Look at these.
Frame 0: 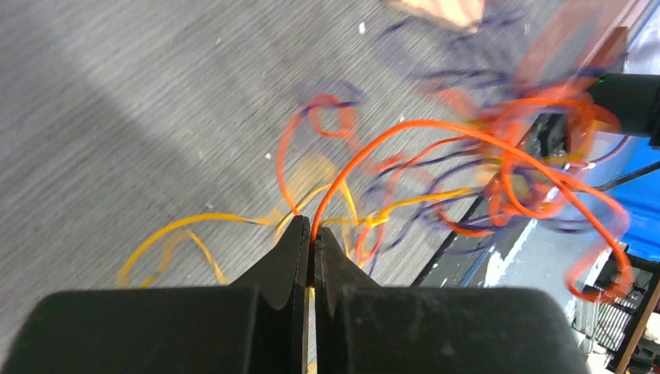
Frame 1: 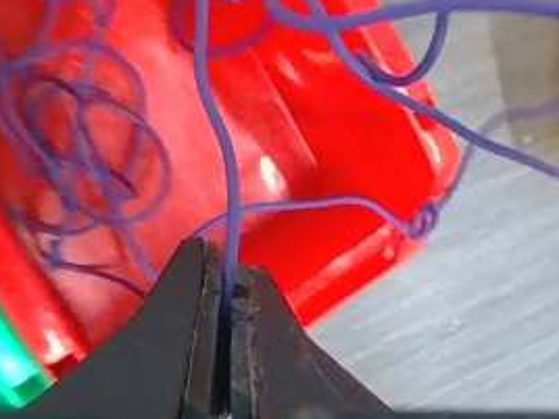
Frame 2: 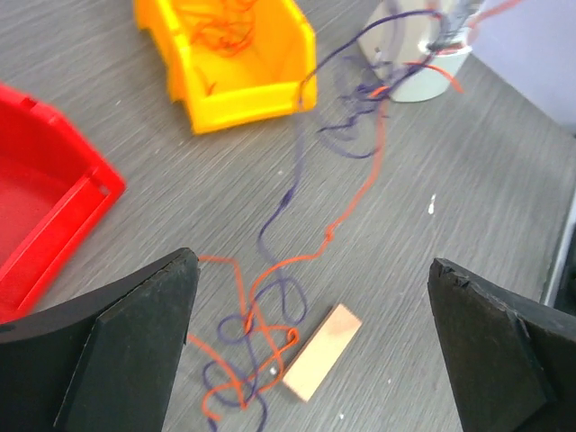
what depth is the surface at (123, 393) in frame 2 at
96 mm

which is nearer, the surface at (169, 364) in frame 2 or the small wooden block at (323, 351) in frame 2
the surface at (169, 364) in frame 2

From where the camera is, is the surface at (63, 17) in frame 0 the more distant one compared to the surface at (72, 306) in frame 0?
yes

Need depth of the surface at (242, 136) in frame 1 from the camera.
302 mm

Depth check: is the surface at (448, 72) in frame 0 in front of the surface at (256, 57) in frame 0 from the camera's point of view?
no

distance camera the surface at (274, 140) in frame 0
170 mm

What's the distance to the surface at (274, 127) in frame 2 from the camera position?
387 mm

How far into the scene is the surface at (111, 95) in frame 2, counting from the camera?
352 mm

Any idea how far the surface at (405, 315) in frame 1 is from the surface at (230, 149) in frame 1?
97 mm

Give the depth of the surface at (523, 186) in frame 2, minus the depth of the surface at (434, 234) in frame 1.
114 mm

